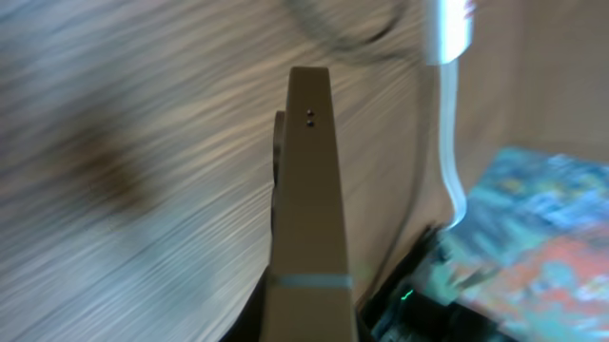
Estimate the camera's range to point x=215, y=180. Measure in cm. ~22.1 centimetres
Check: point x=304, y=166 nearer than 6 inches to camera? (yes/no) yes
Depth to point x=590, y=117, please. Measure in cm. ~65.5 centimetres
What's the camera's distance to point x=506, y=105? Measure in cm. ~70.2 centimetres
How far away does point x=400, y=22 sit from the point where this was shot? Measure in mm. ~330 millimetres
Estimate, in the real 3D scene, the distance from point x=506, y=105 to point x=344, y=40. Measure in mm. ~602 millimetres
